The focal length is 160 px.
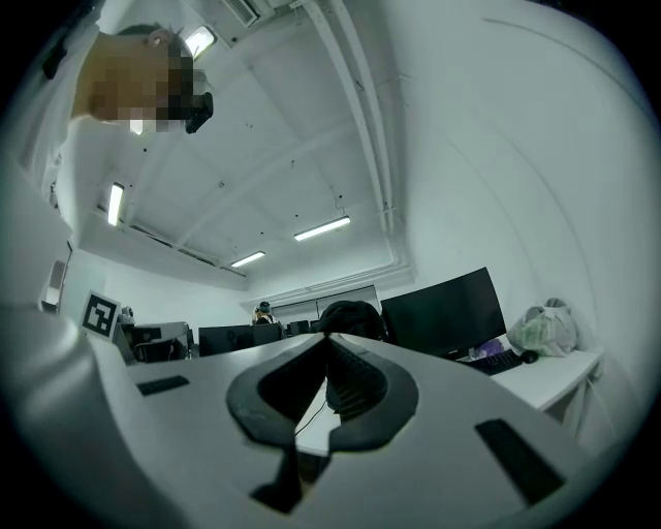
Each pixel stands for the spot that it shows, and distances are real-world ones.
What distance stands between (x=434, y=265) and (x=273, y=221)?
3136 mm

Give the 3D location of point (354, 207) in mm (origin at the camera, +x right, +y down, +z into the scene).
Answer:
(488, -1123, 3092)

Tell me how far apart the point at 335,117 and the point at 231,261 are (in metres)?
4.294

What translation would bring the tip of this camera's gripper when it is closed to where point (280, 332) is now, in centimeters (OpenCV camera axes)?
(-46.2, 60.0, 123.2)

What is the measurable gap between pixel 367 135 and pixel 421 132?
55.0 cm

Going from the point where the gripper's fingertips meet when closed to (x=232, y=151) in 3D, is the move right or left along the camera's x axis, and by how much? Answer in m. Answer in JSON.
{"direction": "left", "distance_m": 1.370}

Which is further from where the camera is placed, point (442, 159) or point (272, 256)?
point (272, 256)

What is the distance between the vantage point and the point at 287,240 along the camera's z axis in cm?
386.1

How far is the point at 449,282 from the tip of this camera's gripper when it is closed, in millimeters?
849

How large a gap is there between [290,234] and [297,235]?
31.93 inches

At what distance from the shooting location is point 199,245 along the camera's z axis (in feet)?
11.195

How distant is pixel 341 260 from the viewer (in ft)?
12.435

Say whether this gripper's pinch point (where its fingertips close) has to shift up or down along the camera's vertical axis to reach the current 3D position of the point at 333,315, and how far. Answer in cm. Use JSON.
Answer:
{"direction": "down", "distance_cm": 18.8}

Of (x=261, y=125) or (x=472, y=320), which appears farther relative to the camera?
(x=261, y=125)

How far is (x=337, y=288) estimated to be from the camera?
3.757m

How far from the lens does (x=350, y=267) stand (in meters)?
3.650

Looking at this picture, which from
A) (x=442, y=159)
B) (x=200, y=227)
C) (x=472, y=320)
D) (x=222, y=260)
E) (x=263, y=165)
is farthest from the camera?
(x=222, y=260)

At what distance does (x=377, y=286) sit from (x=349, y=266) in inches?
32.16

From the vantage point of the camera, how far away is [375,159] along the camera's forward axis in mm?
1681

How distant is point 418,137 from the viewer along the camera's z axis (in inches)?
44.15

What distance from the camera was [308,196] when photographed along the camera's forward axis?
2786mm

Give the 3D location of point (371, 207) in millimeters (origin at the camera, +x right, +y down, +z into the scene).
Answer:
(840, -1140, 3107)

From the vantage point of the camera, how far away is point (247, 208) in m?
2.745

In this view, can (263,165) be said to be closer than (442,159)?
No

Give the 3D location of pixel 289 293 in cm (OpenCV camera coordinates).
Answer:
(-113.3, 88.4, 415.3)

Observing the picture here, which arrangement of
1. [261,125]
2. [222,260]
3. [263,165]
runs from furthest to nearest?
[222,260]
[263,165]
[261,125]

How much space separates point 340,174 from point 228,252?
365.2 centimetres
